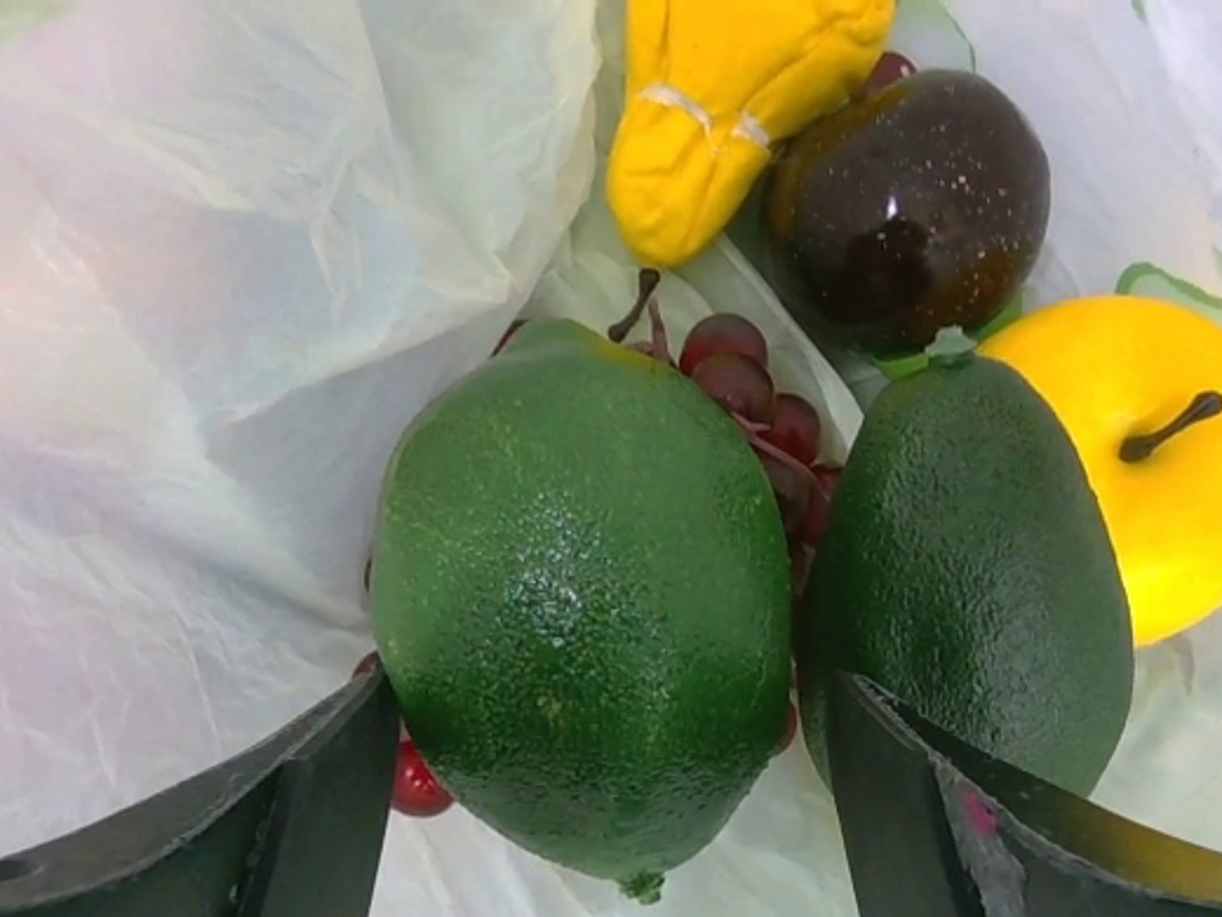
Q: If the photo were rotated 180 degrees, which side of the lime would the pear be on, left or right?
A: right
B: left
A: B: left
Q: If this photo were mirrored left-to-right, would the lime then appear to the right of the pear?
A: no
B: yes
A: B: yes
